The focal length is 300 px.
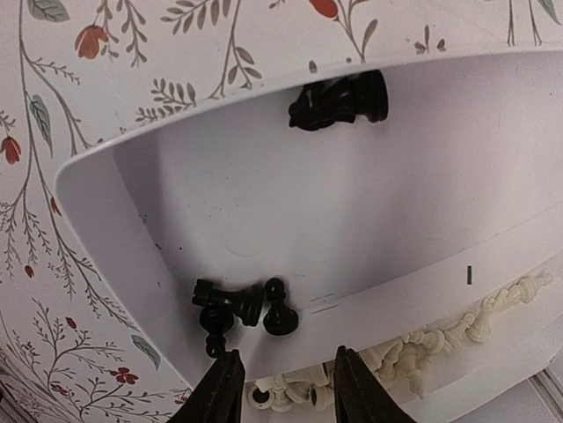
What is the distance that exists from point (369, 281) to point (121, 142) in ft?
0.389

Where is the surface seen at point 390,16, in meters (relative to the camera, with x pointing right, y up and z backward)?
(0.038, 0.068, -0.086)

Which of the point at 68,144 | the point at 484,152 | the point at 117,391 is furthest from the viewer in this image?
the point at 117,391

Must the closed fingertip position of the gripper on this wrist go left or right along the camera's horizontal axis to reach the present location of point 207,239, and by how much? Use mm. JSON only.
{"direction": "left", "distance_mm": 30}

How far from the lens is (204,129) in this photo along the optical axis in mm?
95

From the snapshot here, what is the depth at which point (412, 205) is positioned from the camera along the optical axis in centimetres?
11.9

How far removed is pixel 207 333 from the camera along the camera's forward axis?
0.402 ft

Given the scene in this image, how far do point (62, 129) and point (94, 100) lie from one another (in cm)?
1.8

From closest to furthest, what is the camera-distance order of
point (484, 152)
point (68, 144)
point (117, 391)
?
point (68, 144) → point (484, 152) → point (117, 391)

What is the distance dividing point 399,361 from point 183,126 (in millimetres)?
168

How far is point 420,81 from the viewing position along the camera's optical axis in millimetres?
97

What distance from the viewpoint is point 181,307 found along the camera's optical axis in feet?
0.372

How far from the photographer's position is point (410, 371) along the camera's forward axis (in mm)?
154

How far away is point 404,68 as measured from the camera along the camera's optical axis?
3.73 inches

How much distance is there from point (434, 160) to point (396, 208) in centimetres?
2.6

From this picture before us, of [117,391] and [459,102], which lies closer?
[459,102]

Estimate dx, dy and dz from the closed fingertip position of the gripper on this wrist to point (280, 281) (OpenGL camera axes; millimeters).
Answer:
(-2, 22, -30)

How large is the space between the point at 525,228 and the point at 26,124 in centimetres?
24.7

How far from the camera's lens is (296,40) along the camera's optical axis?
0.088m

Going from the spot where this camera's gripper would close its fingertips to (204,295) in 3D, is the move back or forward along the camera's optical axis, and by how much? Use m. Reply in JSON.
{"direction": "forward", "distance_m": 0.020}

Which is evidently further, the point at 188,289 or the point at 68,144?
the point at 188,289

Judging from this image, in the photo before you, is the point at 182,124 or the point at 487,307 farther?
the point at 487,307

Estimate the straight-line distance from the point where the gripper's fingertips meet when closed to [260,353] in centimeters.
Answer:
3.2

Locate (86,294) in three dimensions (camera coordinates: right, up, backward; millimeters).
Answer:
(-94, -41, -119)

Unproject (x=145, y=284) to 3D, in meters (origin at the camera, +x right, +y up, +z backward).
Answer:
(-0.048, -0.026, -0.095)

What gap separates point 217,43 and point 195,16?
0.040 ft

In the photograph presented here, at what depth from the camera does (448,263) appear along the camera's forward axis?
0.133 metres
